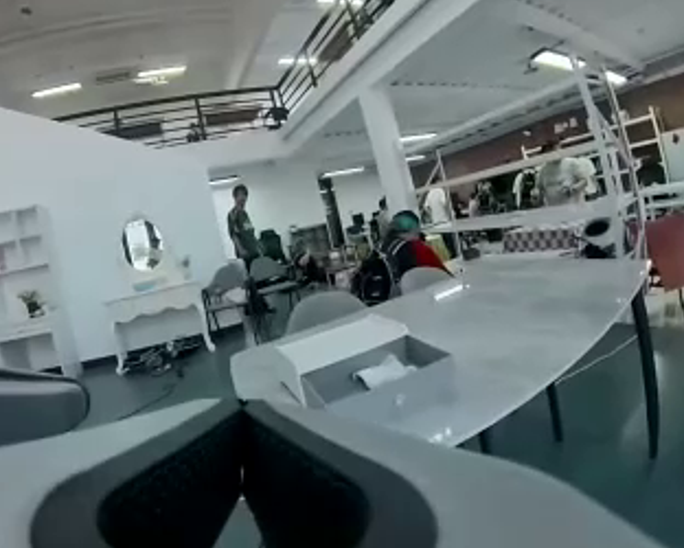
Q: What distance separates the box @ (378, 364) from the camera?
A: 66.2 cm
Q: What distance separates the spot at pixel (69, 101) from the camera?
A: 438.8 cm
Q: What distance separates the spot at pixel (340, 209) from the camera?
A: 574.8 cm
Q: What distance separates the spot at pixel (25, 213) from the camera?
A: 232.3 cm
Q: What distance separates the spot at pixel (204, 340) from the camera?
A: 313.0 cm
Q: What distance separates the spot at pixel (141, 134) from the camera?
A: 407.5 cm
